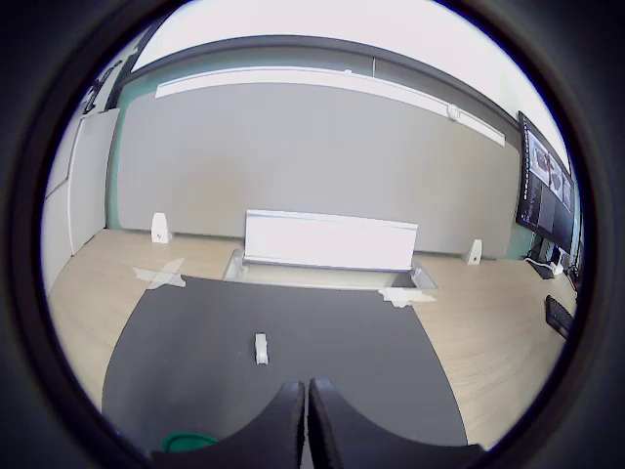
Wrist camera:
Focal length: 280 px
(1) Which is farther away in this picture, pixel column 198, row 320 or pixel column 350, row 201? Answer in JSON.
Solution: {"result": "pixel column 350, row 201"}
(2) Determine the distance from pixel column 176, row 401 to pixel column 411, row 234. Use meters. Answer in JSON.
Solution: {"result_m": 0.484}
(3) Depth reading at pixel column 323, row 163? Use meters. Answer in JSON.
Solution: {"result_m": 0.454}
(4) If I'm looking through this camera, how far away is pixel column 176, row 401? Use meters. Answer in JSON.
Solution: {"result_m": 0.173}
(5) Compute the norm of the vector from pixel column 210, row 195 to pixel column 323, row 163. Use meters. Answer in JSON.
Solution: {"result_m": 0.208}
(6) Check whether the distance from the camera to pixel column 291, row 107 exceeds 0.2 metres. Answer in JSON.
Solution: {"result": true}
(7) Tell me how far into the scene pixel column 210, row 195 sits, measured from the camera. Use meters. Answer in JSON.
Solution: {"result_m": 0.461}
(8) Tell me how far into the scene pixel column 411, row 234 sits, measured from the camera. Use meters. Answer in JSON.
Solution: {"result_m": 0.501}
